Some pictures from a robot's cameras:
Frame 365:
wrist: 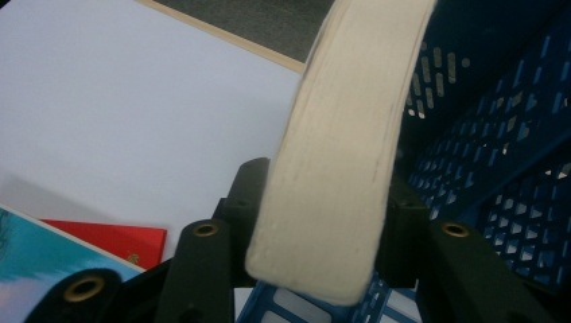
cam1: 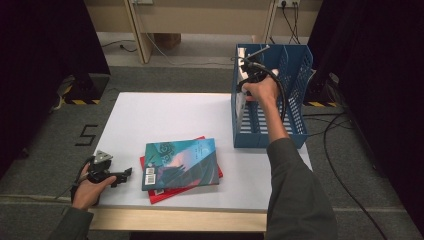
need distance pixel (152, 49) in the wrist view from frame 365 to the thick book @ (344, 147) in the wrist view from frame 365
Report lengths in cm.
About 40.0 cm.
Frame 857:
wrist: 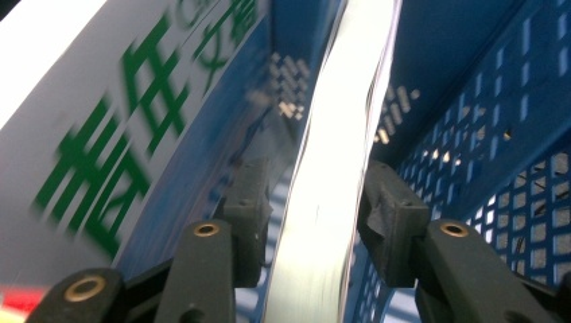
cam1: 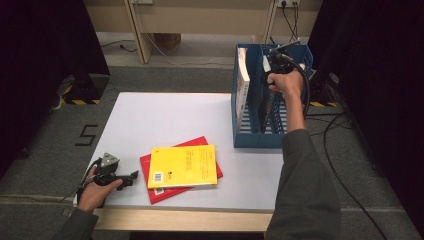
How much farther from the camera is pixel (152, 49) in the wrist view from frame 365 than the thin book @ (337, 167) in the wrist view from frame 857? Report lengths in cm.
31.9 cm.
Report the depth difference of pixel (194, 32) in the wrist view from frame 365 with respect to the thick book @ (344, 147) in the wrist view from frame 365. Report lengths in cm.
About 33.2 cm.
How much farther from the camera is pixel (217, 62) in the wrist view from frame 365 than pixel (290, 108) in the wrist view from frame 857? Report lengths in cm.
7.7 cm.
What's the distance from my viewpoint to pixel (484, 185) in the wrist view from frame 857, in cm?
About 10.4 cm.
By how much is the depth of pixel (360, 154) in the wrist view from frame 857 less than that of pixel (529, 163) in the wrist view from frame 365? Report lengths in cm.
5.1 cm.
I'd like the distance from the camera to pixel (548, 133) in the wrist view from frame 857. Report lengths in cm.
About 8.7 cm.
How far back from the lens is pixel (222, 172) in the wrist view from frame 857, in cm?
About 22.0 cm.
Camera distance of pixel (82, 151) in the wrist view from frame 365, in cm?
About 33.4 cm.
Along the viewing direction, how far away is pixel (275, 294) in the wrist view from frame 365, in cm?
About 27.9 cm.
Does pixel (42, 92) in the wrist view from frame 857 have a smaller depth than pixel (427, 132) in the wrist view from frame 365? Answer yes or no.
Yes.
